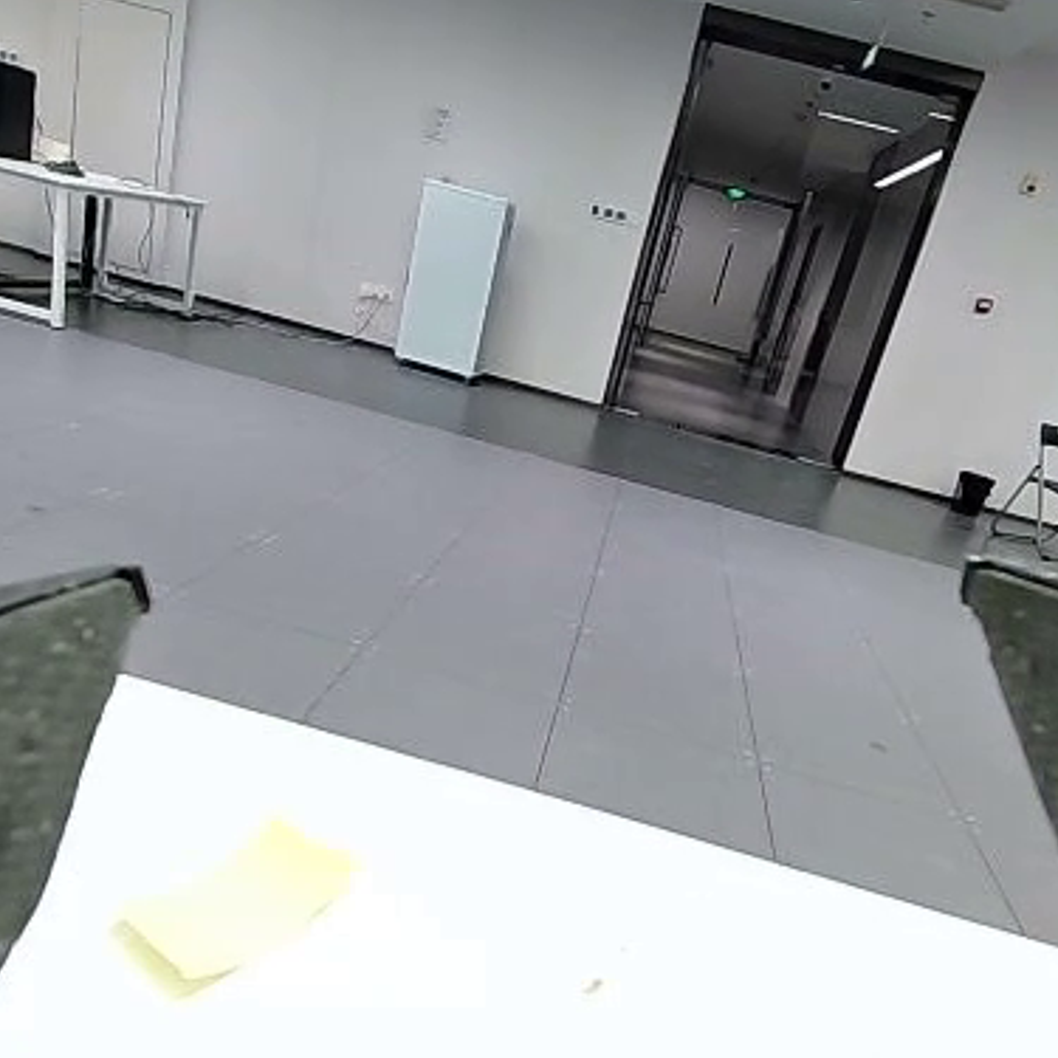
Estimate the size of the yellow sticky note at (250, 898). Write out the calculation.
Physical span ~ 8.5 cm
Endpoints: (159, 953), (334, 849)
Span in the image = sqrt((334 - 159)**2 + (953 - 849)**2) = 204 px
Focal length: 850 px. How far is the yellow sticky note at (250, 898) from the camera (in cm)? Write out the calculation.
Distance from the camera = focal length * physical span / span in the image = 850 * 8.5 / 204 = 35.4 cm
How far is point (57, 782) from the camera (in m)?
0.082
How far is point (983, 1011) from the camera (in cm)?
42.3
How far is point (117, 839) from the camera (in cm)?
38.4
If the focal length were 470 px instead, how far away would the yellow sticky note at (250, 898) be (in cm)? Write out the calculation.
Distance from the camera = focal length * physical span / span in the image = 470 * 8.5 / 204 = 19.6 cm
